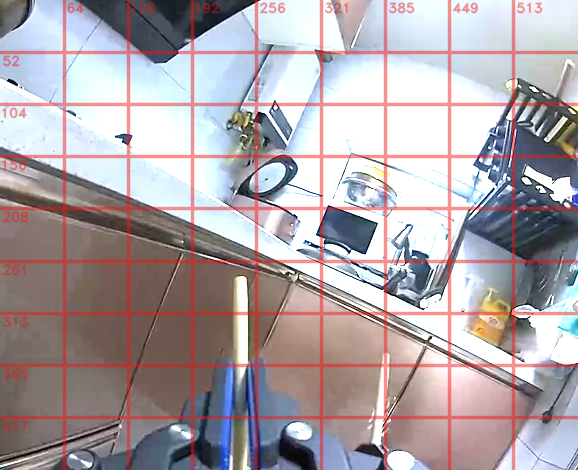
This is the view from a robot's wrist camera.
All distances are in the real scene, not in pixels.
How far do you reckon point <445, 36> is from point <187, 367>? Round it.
74 inches
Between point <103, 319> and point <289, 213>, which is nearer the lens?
point <103, 319>
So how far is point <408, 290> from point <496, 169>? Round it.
25 inches
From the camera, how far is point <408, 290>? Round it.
53 inches
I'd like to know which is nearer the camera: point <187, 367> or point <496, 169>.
point <187, 367>
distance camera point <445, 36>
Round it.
54 inches
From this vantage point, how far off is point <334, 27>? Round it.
42 inches
